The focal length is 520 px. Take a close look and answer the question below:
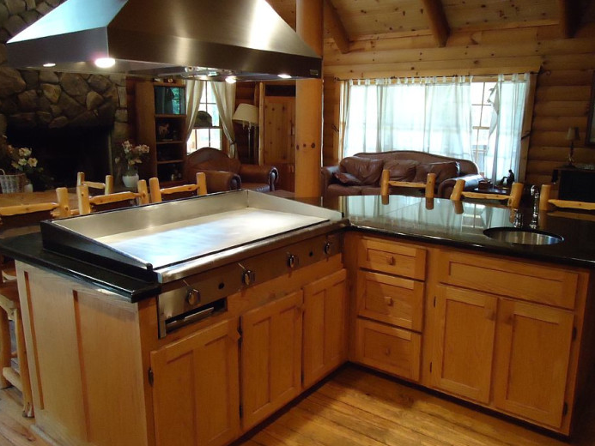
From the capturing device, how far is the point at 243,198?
2.95 meters

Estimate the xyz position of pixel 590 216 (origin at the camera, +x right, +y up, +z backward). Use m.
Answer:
(1.64, 0.04, -2.87)

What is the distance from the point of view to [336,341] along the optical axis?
8.93ft

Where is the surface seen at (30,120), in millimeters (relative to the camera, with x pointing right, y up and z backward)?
(-2830, 1088, -5497)

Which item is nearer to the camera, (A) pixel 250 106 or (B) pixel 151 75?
(B) pixel 151 75

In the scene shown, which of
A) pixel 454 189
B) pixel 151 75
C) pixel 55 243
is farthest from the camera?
pixel 454 189

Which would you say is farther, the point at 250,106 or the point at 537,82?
the point at 250,106

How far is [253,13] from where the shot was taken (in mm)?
2034

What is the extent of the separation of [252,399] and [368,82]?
244 inches

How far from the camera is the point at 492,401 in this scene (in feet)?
7.88

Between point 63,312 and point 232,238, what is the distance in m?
0.71

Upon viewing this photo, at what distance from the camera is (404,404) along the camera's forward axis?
2572mm

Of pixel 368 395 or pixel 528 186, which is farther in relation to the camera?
pixel 528 186

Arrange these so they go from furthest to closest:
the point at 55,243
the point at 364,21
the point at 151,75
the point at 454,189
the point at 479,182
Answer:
the point at 364,21 → the point at 479,182 → the point at 454,189 → the point at 151,75 → the point at 55,243

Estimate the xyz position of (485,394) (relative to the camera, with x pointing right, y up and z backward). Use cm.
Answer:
(88, -80, -241)

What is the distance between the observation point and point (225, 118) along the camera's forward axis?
25.6ft

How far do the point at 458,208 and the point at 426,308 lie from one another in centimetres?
84

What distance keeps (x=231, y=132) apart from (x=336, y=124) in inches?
64.4

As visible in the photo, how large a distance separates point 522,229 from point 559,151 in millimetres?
4252

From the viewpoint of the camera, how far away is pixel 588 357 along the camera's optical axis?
8.26ft

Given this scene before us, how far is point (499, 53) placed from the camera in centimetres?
639

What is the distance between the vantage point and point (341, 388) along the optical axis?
272cm

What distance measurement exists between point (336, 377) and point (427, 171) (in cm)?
423
